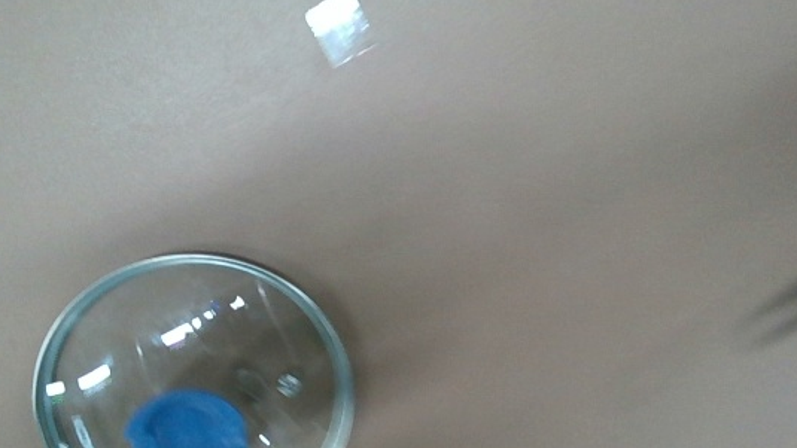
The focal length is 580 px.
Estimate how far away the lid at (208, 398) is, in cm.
31.6
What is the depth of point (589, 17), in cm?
30.2
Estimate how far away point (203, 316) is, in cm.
31.2
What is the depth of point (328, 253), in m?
0.31
